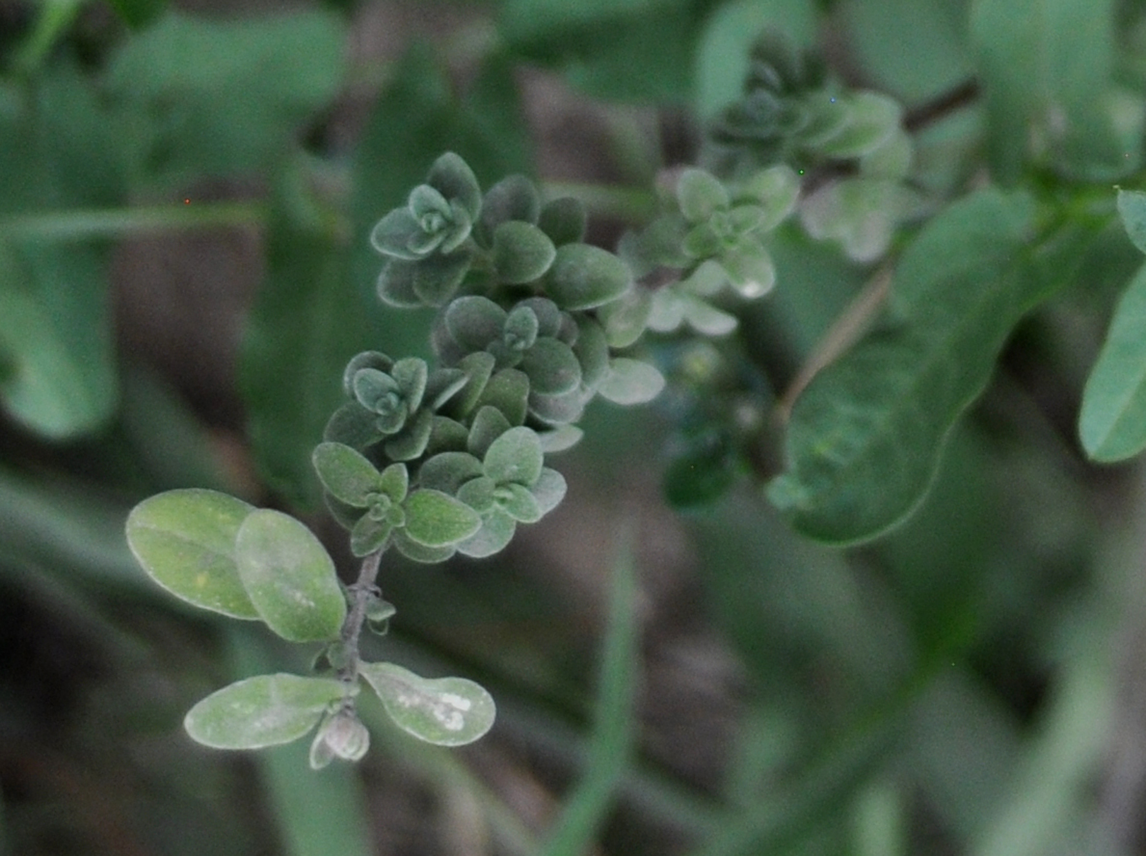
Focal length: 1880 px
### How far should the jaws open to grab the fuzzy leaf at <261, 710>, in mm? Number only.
5

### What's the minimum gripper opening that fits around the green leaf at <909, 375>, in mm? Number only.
11

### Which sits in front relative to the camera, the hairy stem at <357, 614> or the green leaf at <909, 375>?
hairy stem

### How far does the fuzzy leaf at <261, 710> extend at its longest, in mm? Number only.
11

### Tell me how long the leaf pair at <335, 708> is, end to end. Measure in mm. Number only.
21

